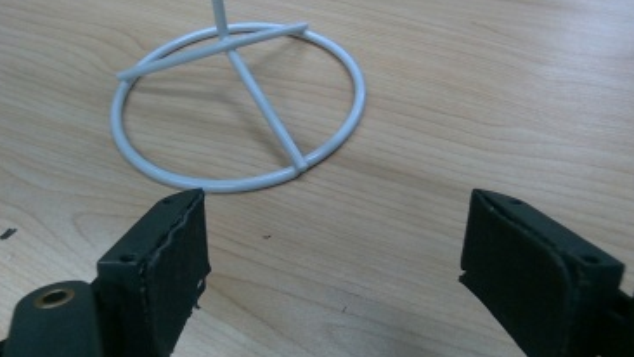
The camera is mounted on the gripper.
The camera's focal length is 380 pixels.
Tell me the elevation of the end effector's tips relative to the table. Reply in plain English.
The drop is 4.0 cm.
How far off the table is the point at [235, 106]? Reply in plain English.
Its height is 0.0 cm.
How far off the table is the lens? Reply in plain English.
It's 13.4 cm up.
